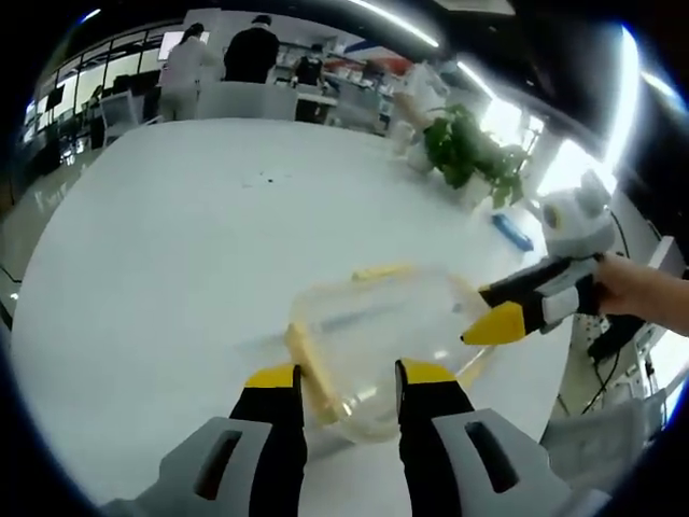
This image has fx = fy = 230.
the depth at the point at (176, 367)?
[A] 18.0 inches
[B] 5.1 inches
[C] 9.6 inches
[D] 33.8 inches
[B] 5.1 inches

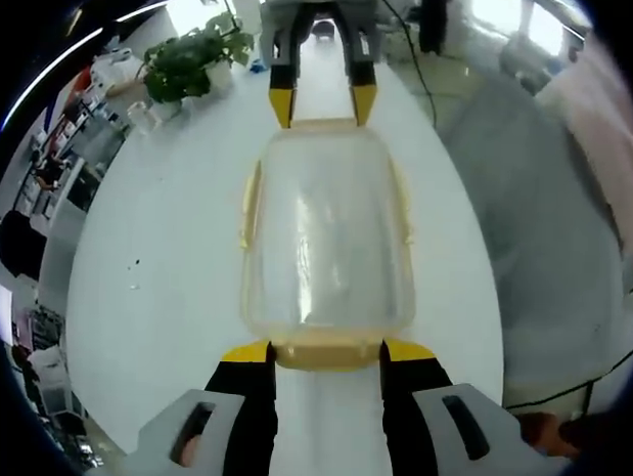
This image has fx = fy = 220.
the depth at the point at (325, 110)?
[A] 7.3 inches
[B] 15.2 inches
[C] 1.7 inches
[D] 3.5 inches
[B] 15.2 inches

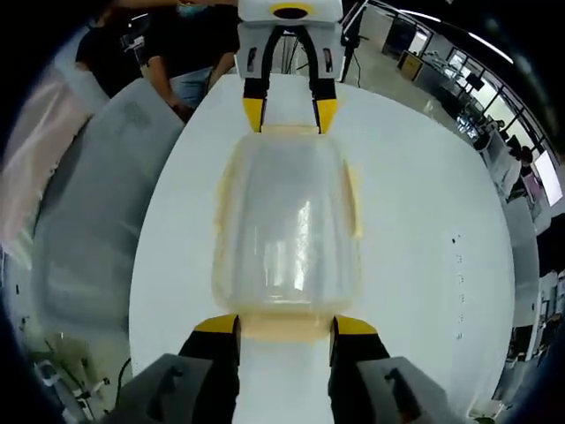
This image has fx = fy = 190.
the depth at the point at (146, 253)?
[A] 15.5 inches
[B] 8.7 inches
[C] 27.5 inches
[B] 8.7 inches

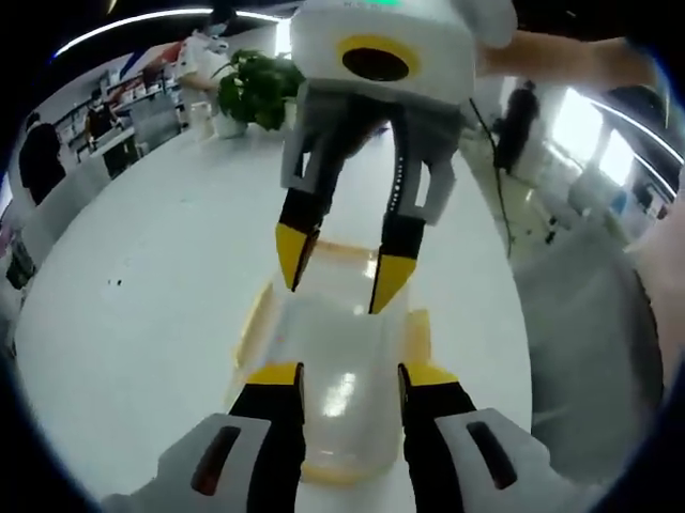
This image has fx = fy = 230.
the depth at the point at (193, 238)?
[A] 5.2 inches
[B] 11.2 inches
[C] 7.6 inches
[B] 11.2 inches

